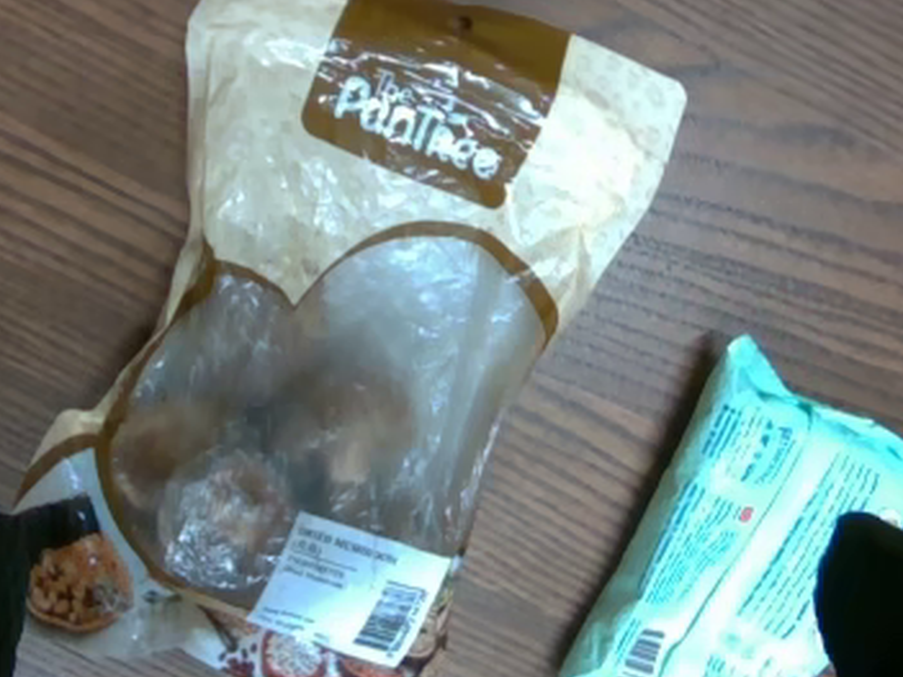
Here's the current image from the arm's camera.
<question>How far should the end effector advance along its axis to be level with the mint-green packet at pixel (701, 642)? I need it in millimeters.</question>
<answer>111 mm</answer>
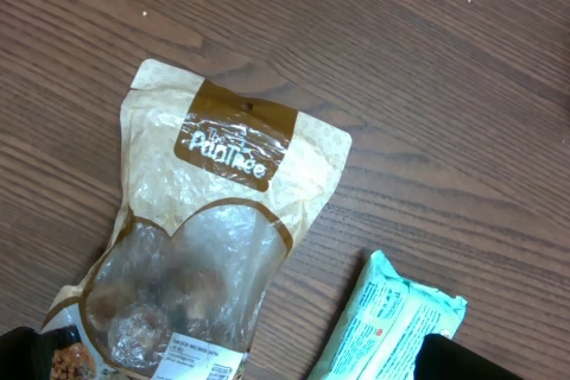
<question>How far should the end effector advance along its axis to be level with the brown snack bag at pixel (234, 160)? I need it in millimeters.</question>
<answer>171 mm</answer>
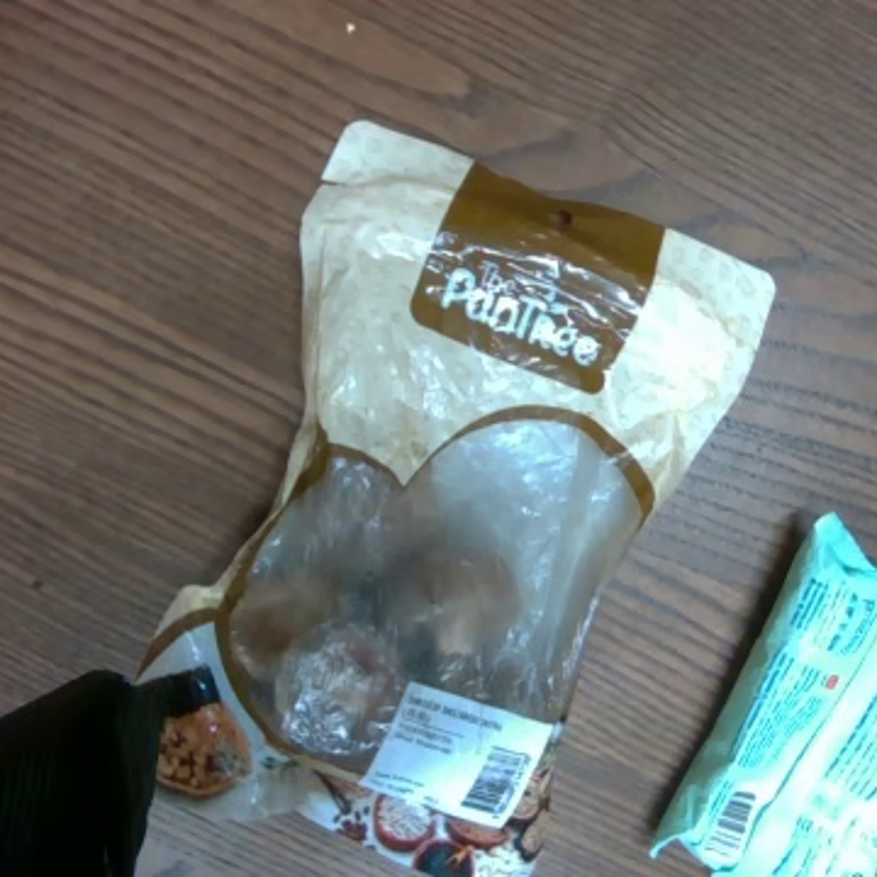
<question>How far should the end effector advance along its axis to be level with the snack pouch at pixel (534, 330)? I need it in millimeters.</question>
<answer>171 mm</answer>
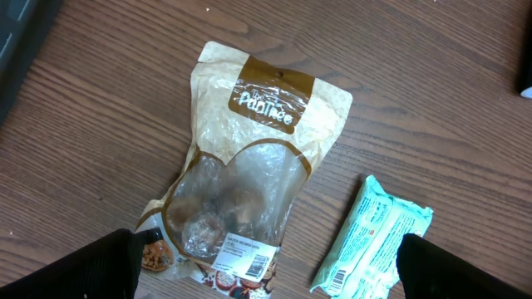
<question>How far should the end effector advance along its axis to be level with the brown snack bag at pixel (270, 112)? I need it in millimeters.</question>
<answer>171 mm</answer>
